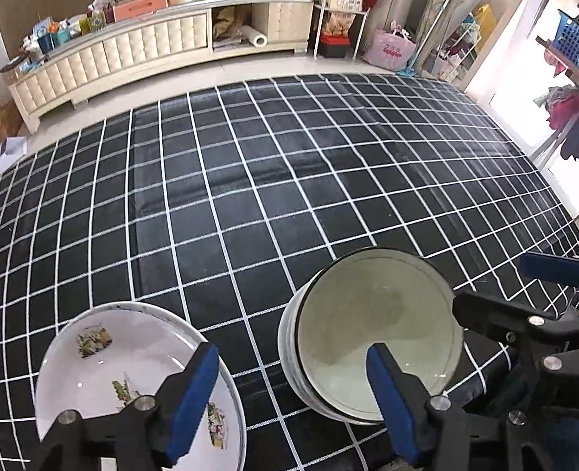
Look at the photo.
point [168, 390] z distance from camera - 76mm
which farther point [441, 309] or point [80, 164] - point [80, 164]
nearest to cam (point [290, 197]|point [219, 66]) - point [290, 197]
